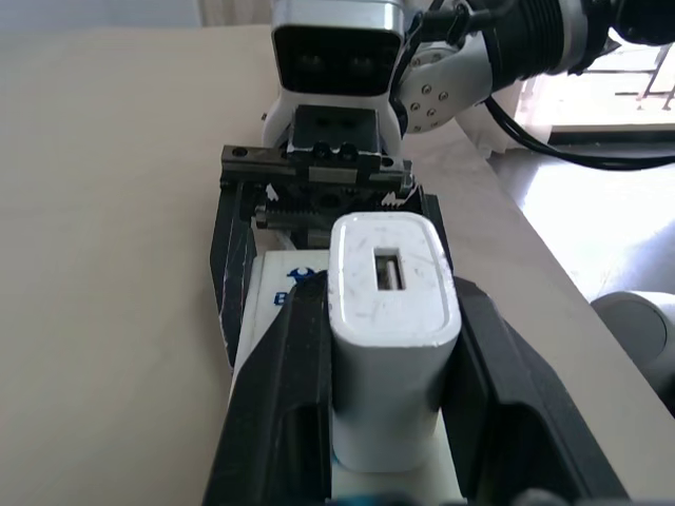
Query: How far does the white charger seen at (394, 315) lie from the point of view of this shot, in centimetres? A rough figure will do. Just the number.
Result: 7
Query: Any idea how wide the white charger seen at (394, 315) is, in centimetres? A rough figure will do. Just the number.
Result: 2
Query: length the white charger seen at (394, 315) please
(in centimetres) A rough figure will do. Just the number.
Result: 6
